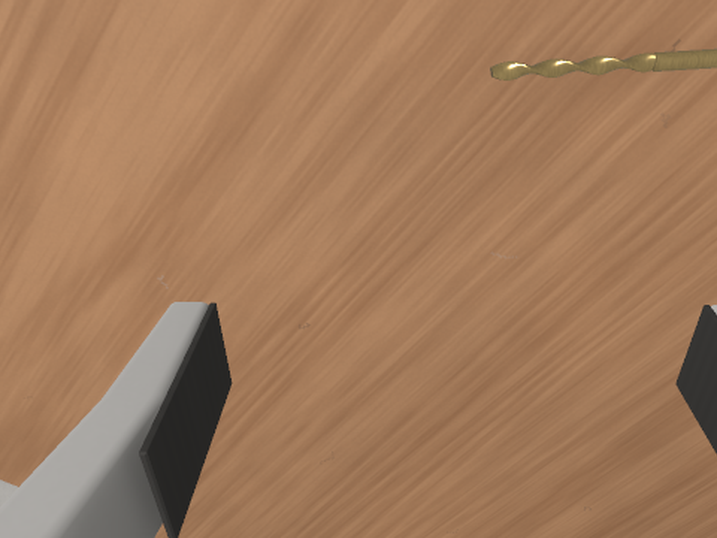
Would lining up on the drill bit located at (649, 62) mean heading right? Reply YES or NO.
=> YES
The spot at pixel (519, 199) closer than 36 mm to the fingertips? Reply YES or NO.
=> NO
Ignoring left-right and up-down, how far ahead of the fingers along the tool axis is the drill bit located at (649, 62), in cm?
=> Around 5.5 cm
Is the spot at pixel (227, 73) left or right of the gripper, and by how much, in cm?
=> 4.6 cm to the left
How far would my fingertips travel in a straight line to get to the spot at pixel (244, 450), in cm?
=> Around 12.1 cm
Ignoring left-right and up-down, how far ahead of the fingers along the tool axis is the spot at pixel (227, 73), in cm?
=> Around 5.6 cm
